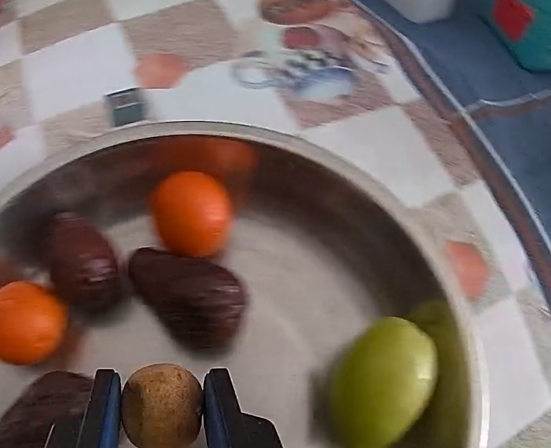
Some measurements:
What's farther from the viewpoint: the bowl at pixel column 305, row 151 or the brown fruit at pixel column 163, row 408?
the bowl
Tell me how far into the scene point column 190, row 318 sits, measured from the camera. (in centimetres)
16 centimetres
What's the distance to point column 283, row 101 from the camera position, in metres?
0.24 metres
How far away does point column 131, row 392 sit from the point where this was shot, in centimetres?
11 centimetres
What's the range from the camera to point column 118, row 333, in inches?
7 inches
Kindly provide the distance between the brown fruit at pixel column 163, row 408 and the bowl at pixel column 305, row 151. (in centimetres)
12 centimetres
